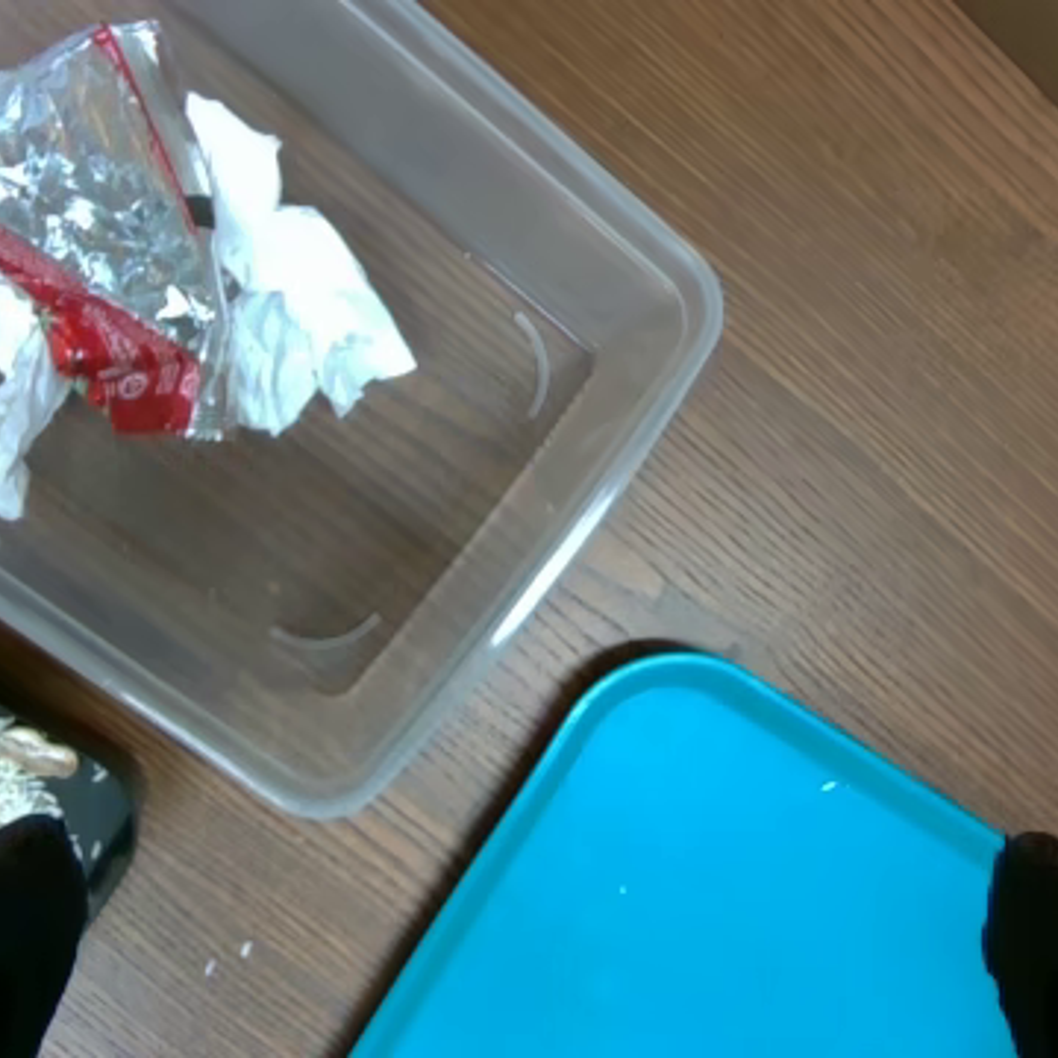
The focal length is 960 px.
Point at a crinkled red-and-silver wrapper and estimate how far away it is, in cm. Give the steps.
Location: (54, 145)
Edge pixels: (12, 68), (139, 431)
Span in the image = sqrt((139 - 12)^2 + (431 - 68)^2) = 385 px
True span: about 10.7 cm
Distance = focal length * true span / span in the image = 960 * 10.7 / 385 = 26.7 cm
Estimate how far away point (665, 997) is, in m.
0.362
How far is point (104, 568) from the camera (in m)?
0.329
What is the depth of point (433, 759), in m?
0.349
